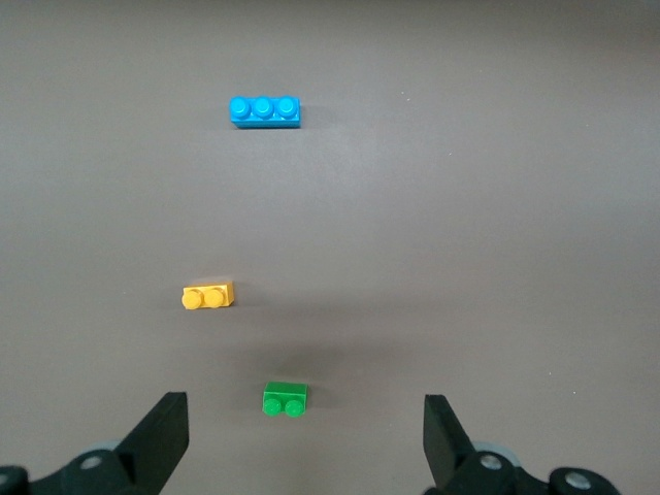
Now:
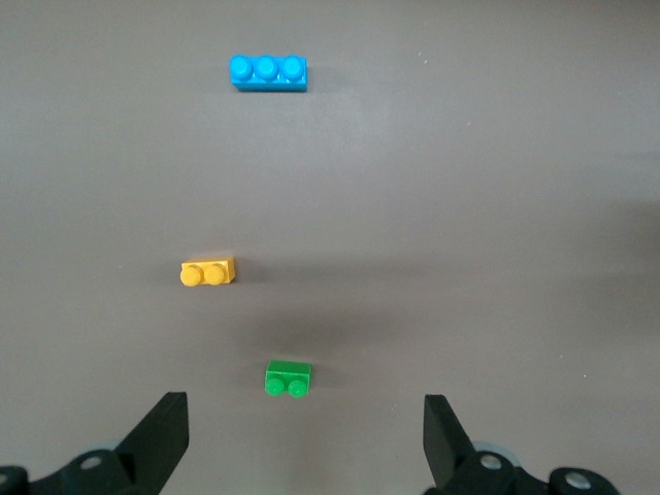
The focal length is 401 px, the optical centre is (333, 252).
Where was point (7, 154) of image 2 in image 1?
[24, 188]
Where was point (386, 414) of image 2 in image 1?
[381, 434]
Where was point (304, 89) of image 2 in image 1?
[298, 125]
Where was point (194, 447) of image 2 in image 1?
[193, 470]
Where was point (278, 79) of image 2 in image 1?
[274, 117]
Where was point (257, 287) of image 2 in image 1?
[255, 310]
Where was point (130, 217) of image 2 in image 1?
[135, 244]
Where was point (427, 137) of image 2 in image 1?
[412, 167]
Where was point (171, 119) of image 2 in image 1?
[176, 154]
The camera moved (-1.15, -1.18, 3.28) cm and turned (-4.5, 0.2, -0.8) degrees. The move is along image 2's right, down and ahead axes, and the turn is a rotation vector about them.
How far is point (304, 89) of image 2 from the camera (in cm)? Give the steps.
Same point in image 1: (298, 125)
Lens distortion: small
Without the rotation = (298, 125) rotated by (4.5, -0.2, 0.8) degrees = (298, 89)
Parallax in x = 298 − 304 = -6 px, too small to triangulate
Depth ≈ 52.5 cm
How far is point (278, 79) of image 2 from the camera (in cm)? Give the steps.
Same point in image 1: (274, 117)
Lens distortion: small
Without the rotation = (274, 117) rotated by (4.5, -0.2, 0.8) degrees = (273, 80)
Parallax in x = 273 − 278 = -5 px, too small to triangulate
Depth ≈ 50.1 cm
